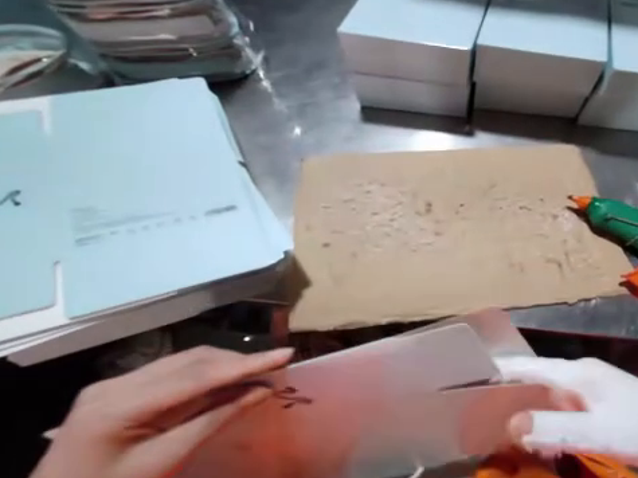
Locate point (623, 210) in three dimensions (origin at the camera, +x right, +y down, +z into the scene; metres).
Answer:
(0.298, -0.035, 0.360)

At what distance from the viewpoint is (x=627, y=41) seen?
34.8 cm

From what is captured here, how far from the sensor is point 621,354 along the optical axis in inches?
18.36

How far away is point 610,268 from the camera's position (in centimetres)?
36.7

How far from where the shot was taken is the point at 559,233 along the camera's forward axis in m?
0.397

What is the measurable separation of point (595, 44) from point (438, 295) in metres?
0.382

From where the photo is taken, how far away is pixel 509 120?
0.526 m

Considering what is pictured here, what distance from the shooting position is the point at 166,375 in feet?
0.958

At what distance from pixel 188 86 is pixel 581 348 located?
0.729m

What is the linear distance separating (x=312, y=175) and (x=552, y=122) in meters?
0.332

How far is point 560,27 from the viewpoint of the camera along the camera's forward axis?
0.377m

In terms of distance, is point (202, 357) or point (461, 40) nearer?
point (202, 357)

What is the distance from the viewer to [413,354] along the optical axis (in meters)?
0.259

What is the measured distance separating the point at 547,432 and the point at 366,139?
1.428 ft

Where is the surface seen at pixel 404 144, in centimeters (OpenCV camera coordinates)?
(9.7, -14.9, 50.3)

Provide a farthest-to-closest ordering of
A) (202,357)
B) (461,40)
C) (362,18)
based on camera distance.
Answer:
1. (362,18)
2. (461,40)
3. (202,357)

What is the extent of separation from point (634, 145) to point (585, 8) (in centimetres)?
24.5

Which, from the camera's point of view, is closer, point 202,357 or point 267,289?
point 202,357

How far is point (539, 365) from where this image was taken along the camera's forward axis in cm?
24.4

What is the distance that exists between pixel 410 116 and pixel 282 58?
24.0cm

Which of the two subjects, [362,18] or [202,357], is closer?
[202,357]

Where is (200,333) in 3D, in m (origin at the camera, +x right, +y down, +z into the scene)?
(-0.255, 0.296, 1.248)

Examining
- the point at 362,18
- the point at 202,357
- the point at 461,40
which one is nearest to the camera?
the point at 202,357
